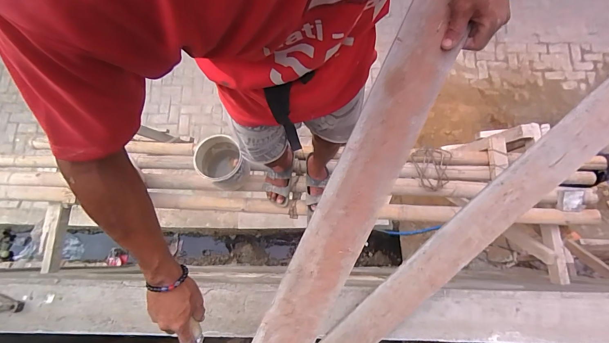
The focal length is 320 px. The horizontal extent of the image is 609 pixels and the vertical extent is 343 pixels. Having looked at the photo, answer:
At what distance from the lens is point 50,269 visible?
4.318ft

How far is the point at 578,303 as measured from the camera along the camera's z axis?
77.3 centimetres

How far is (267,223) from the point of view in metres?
2.579

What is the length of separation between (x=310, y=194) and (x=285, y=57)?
920 mm

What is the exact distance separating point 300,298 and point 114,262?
2366 mm

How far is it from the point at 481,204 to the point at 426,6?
16.50 inches

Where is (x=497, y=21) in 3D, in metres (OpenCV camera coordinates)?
(0.259, -0.201, 0.432)

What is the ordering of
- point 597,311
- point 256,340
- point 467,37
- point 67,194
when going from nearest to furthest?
point 467,37, point 256,340, point 597,311, point 67,194

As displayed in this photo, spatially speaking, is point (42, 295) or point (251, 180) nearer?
point (42, 295)

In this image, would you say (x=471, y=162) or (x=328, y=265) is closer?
(x=328, y=265)

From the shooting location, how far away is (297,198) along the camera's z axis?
1351 millimetres

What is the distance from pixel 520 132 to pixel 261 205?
1149mm

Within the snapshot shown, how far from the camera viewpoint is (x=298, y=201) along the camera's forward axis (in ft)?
4.377

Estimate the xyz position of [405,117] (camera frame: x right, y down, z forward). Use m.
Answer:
(0.152, -0.082, 0.486)

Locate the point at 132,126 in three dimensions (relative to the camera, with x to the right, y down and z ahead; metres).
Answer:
(-0.208, -0.055, 0.390)

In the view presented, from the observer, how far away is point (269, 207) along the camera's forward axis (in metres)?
1.310

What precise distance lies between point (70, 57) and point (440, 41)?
1.491 feet

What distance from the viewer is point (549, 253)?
128.1 cm

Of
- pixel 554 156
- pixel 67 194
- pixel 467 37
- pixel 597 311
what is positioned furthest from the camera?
pixel 67 194

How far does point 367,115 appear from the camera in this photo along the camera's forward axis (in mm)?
484

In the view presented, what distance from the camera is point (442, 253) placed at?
27.78 inches

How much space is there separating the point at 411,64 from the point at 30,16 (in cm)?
43.3
